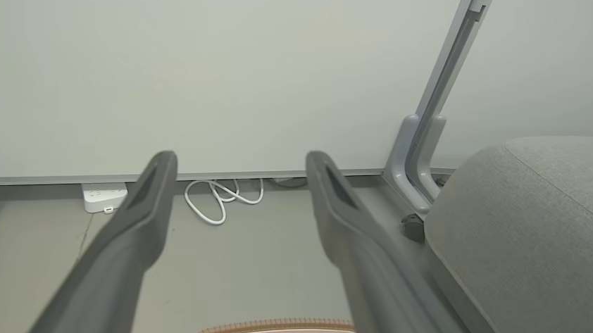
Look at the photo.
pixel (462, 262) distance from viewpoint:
61cm
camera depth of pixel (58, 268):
59cm
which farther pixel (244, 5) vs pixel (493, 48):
pixel (493, 48)
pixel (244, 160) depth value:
79cm
